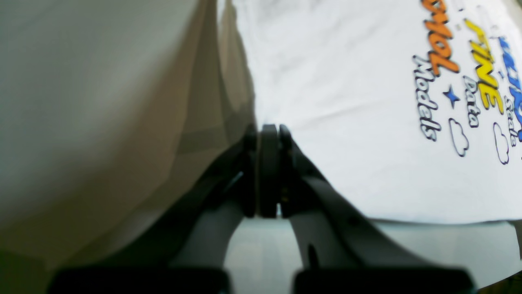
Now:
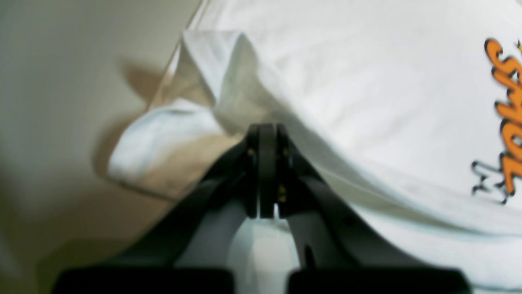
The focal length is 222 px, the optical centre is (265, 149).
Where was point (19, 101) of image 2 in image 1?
out of view
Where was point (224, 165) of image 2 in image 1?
on the gripper
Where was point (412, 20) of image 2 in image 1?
out of view
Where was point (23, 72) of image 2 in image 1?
out of view
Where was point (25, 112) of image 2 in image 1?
out of view
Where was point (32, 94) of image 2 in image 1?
out of view
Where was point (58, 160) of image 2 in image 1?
out of view
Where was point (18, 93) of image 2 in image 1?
out of view
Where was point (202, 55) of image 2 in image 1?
out of view
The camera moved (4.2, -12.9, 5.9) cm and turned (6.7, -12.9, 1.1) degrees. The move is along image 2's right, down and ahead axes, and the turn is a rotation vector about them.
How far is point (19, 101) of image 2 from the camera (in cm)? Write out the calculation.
In image 1: out of view, so can't triangulate
Depth by eye ≈ 13.4 cm
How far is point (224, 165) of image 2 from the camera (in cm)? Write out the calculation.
In image 1: it moves with the camera, so can't triangulate
Depth by eye ≈ 9.0 cm
